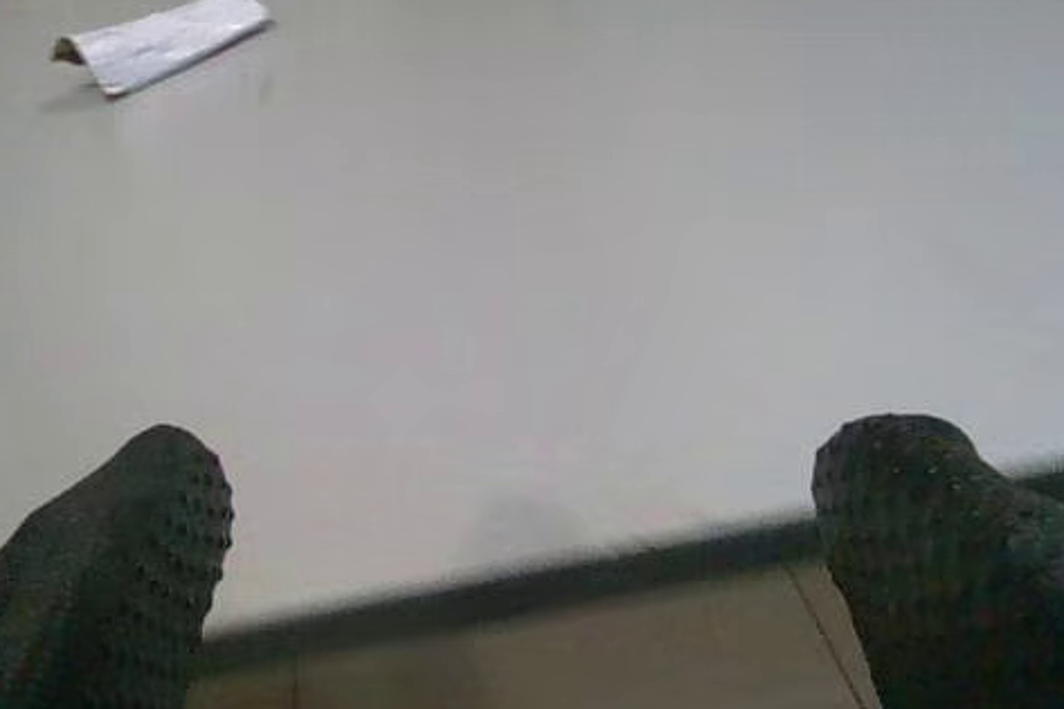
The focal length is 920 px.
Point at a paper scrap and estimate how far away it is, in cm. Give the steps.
Pixel: (160, 41)
Endpoints: (86, 68), (269, 13)
Size in pixels = sqrt((269 - 86)**2 + (68 - 13)**2) = 191 px
Real size ~ 9.3 cm
Distance from the camera = focal length * real size / size in pixels = 920 * 9.3 / 191 = 44.8 cm
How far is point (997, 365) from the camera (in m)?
0.192
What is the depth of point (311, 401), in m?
0.224
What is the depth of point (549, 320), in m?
0.231
